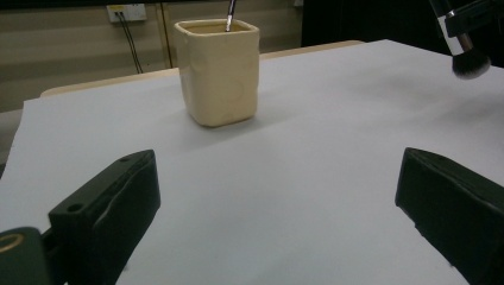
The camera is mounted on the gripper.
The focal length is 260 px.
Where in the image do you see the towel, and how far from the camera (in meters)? I can't spot any towel.
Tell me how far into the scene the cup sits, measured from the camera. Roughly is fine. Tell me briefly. Looks like 0.27 m.
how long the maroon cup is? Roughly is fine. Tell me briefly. I can't spot any maroon cup.
